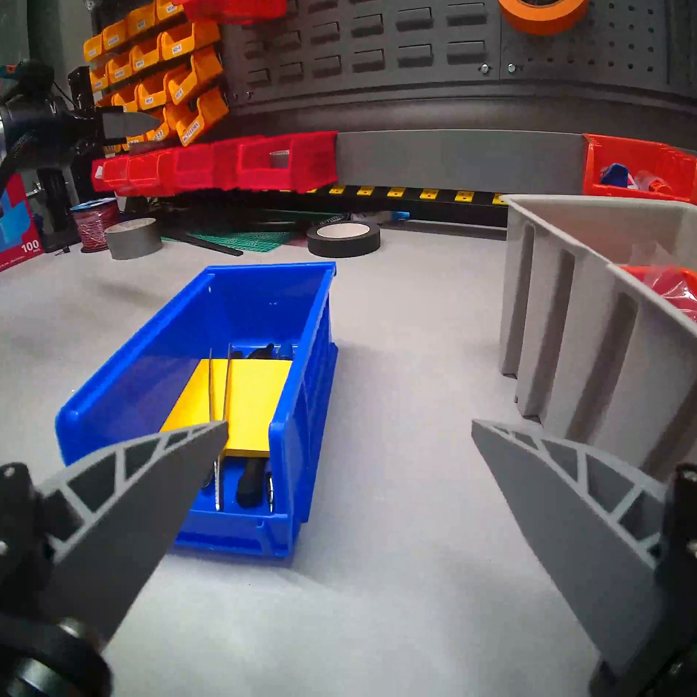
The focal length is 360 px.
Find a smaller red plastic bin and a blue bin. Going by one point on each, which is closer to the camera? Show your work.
Smaller red plastic bin: at (299, 163), depth ≈ 48.7 cm
Blue bin: at (246, 308), depth ≈ 29.1 cm
Compare the depths: 29.1 < 48.7
Closer: blue bin
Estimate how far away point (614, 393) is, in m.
0.12
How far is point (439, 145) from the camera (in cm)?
48.5
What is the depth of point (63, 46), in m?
0.93
